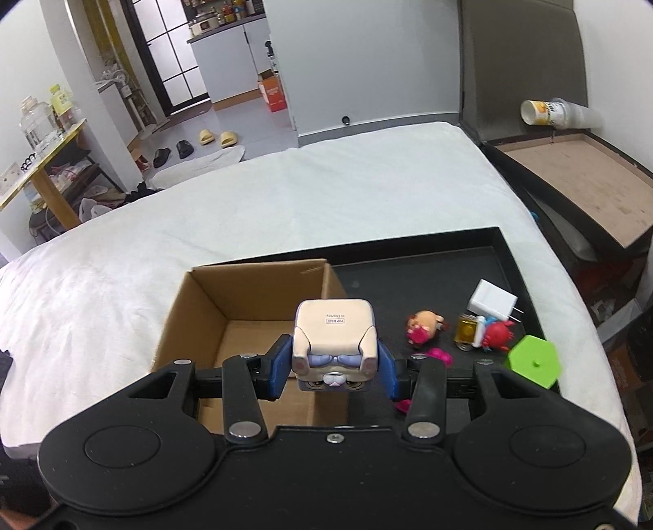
Operator: Which lies at the greater depth: the point at (429, 58) or the black tray located at (506, 261)?
Robot: the point at (429, 58)
Operator: Looking at this photo, what's the depth of the point at (365, 215)? Use inches.
Robot: 16.6 inches
Operator: Say the depth of the point at (251, 39). Use inches.
Robot: 70.0 inches
Operator: Which is closest to the camera between the point at (316, 109) and the point at (196, 235)?
Robot: the point at (196, 235)
Operator: I need the actual distance from the black tray located at (506, 261) to the point at (196, 235), not the on-screen one. Use inches.
Robot: 18.1 inches
